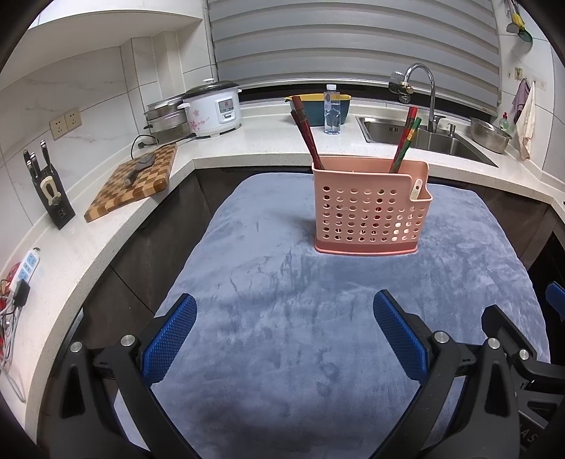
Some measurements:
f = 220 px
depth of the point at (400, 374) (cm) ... 18.6
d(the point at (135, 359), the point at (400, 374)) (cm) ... 26.4
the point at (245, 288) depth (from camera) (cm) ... 31.1
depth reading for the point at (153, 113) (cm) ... 77.9
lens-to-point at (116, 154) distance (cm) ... 81.5
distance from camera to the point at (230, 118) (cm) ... 80.1
